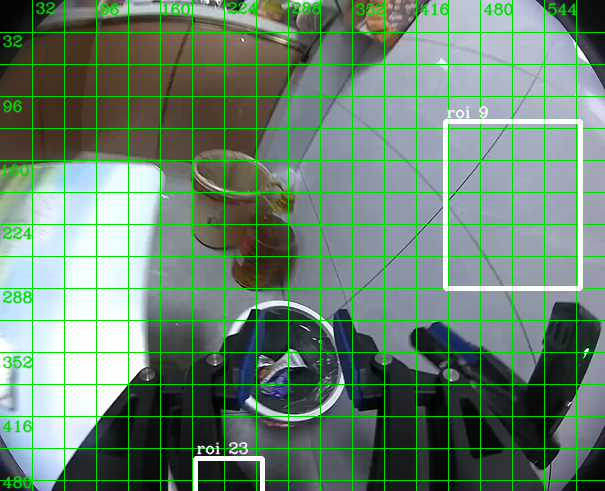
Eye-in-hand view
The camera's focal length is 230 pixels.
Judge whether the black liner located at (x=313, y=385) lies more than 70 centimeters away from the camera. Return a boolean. False
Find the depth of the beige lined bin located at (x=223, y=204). Approx. 64.9 centimeters
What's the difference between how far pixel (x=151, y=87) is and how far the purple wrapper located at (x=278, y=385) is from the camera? Approx. 11.2 centimeters
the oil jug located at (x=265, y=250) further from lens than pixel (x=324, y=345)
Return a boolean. True
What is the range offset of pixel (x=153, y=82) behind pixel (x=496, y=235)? Approx. 35.7 centimeters
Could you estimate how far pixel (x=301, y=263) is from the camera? Approx. 73.4 centimeters
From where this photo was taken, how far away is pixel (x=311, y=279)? Approx. 66.4 centimeters
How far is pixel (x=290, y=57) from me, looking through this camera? Approx. 64.9 centimeters
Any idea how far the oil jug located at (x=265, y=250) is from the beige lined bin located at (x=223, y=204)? Approx. 18.5 centimeters
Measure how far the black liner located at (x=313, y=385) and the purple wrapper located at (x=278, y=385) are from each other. Approx. 8.9 centimeters
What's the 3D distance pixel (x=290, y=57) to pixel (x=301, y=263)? Approx. 78.2 centimeters
